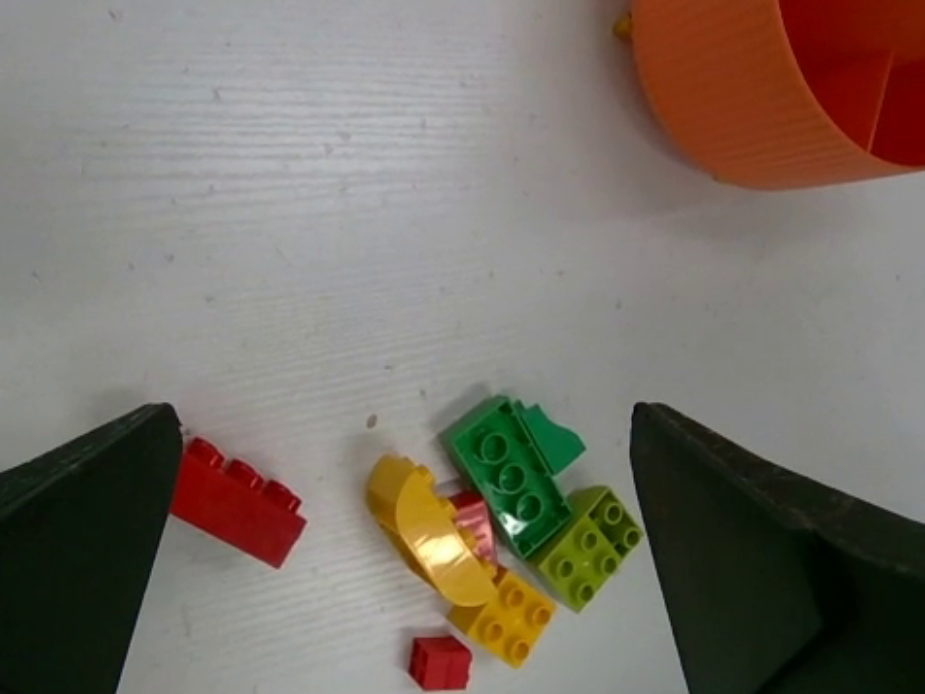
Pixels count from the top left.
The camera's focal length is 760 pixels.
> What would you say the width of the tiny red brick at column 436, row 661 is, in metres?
0.025 metres.
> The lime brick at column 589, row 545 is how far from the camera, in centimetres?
32.4 centimetres.
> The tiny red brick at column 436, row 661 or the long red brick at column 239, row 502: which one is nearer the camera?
The long red brick.
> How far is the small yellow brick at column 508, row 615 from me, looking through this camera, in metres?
0.310 metres.
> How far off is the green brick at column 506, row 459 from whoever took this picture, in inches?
12.6 inches.
